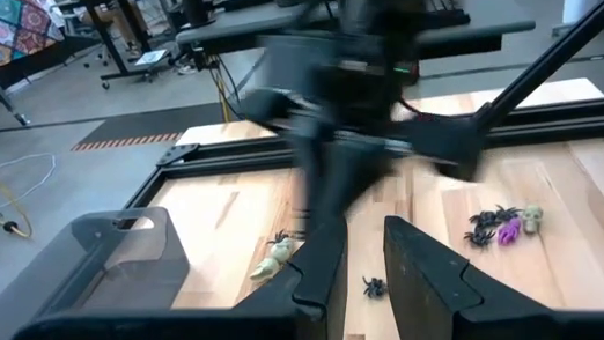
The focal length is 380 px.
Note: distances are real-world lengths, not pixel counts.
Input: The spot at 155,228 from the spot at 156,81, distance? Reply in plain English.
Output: As the crow flies, the spot at 155,228 to the spot at 156,81 is 4.08 m.
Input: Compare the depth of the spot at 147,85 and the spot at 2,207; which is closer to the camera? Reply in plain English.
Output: Of the spot at 147,85 and the spot at 2,207, the one in front from the camera's view is the spot at 2,207.
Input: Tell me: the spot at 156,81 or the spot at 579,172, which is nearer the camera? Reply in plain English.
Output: Of the spot at 156,81 and the spot at 579,172, the lower depth value goes to the spot at 579,172.
